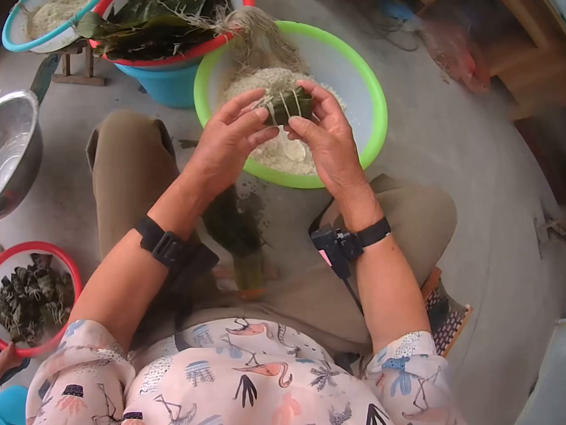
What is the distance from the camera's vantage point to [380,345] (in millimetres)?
330

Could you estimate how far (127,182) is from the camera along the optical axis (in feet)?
0.95

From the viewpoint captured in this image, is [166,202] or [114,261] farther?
[166,202]

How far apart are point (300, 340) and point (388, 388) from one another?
137mm

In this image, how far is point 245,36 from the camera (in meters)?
0.47

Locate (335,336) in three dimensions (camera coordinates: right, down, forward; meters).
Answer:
(0.085, 0.187, 0.379)

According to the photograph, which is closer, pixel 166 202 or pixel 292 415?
pixel 292 415

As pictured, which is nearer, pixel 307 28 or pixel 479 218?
pixel 307 28

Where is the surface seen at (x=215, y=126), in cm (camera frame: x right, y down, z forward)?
(-8.1, -10.8, 31.7)

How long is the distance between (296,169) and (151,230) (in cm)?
35.3

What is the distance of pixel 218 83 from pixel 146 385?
52.2 centimetres

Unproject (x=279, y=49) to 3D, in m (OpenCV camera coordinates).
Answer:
(0.005, -0.370, 0.535)

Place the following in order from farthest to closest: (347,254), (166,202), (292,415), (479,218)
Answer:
(479,218) → (347,254) → (166,202) → (292,415)

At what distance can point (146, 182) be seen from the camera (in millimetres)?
293

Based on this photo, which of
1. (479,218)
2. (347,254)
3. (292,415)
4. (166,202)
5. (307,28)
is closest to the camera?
(292,415)

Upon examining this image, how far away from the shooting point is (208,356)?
23.0 cm

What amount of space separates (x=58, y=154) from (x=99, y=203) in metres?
0.66

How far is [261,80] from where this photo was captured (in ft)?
1.62

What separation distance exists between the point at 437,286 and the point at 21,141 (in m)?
1.32

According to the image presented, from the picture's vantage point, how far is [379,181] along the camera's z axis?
62.5 centimetres

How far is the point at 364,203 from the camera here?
0.33 m

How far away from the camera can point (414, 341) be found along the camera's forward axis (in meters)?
0.29

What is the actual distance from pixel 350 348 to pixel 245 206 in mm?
548
